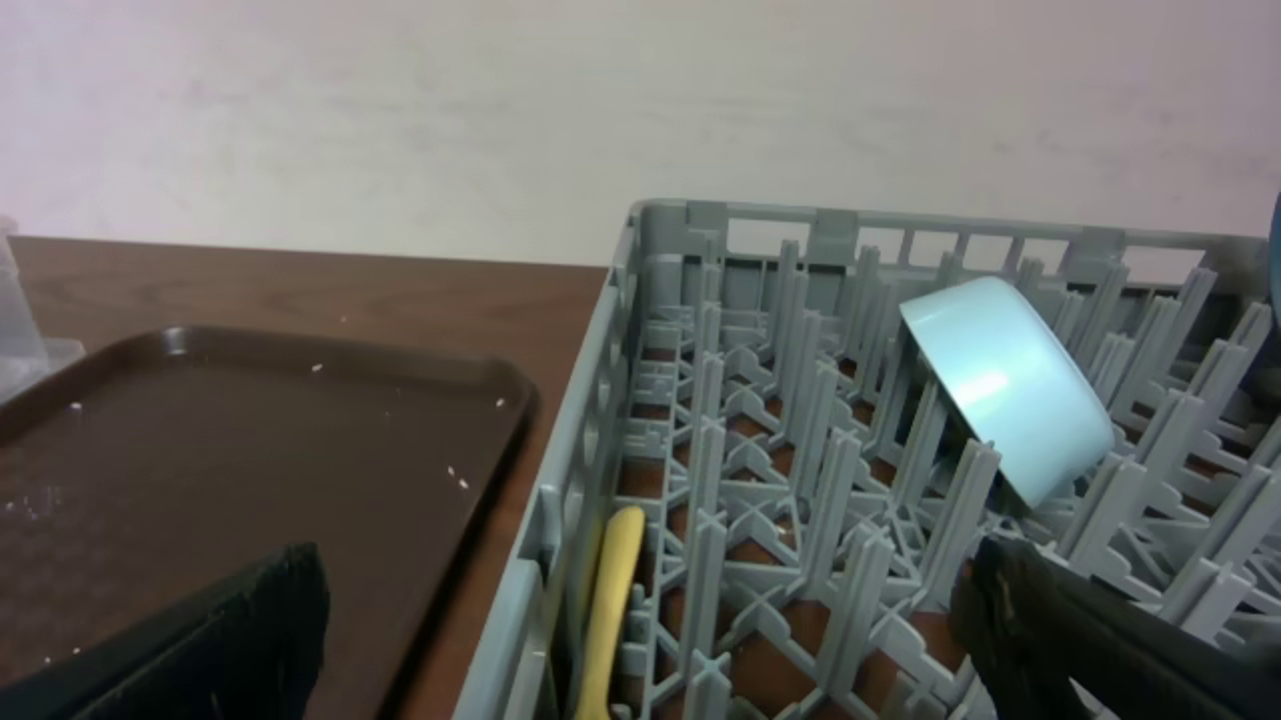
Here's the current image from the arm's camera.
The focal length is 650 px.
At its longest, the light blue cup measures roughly 0.101 m.
